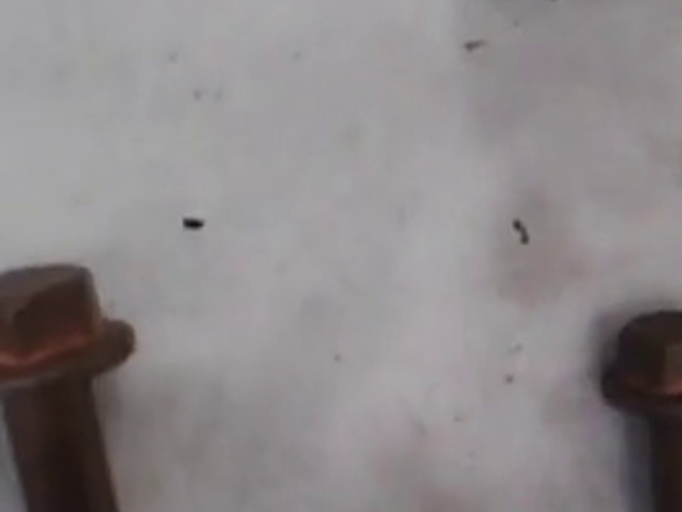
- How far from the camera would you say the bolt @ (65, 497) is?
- 12.9 cm
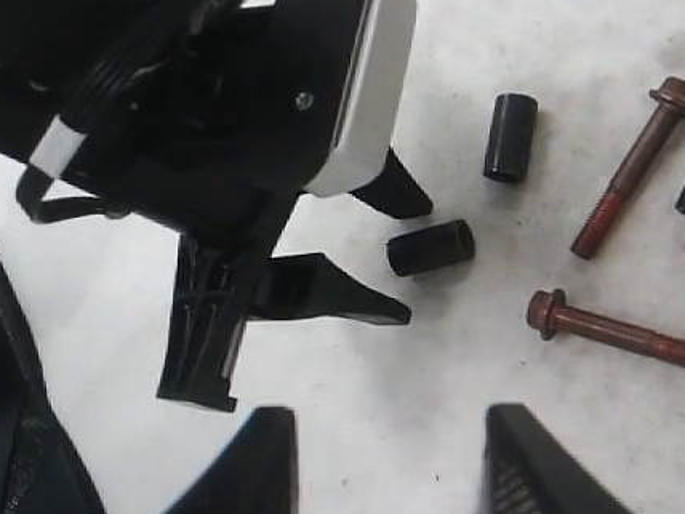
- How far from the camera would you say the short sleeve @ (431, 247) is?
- 32.0 cm
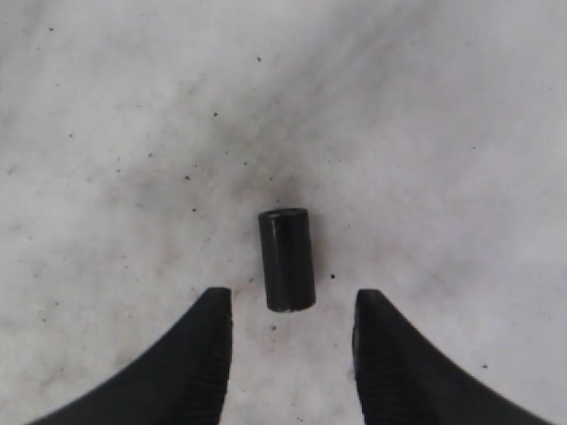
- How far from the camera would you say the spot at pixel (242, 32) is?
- 16.5 cm
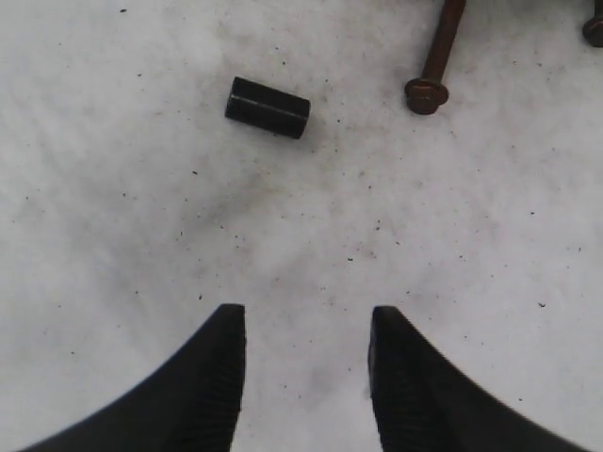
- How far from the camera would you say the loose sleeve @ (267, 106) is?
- 19.2 cm
